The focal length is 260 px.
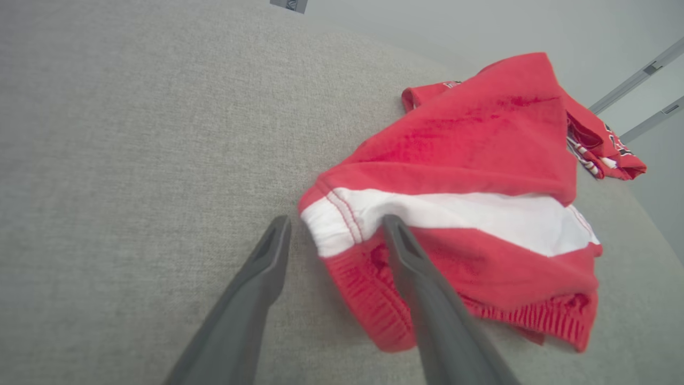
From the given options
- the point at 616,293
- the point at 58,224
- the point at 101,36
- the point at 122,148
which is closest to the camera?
the point at 58,224

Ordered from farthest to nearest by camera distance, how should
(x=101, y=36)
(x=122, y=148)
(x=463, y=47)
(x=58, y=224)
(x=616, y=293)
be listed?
(x=463, y=47) → (x=616, y=293) → (x=101, y=36) → (x=122, y=148) → (x=58, y=224)

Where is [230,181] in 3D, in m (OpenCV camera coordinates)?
(-0.059, -0.013, 0.137)

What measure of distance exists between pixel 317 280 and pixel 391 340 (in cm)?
4.5

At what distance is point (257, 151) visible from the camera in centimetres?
15.2

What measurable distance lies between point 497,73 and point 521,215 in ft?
0.34

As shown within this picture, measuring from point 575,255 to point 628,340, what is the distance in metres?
0.15

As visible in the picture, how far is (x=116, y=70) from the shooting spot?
14.5 centimetres

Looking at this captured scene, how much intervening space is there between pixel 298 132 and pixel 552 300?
180 millimetres

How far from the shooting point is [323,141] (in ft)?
0.58

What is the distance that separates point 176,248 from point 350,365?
9.5 cm

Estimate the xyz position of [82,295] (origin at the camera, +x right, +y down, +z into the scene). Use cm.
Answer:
(-9.9, 3.4, 9.4)

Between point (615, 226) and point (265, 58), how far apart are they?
1.383 feet

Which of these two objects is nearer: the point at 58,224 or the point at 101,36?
the point at 58,224

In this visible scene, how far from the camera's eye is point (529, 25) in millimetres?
600

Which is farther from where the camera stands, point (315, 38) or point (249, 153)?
point (315, 38)

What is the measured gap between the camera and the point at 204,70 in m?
0.17

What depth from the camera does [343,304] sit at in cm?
13.0

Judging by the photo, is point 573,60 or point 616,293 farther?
point 573,60

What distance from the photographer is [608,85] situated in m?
0.77

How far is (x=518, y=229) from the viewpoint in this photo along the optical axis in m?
0.13

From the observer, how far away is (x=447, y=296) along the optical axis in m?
0.07

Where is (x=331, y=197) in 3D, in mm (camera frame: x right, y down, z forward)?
(-5, -3, 107)
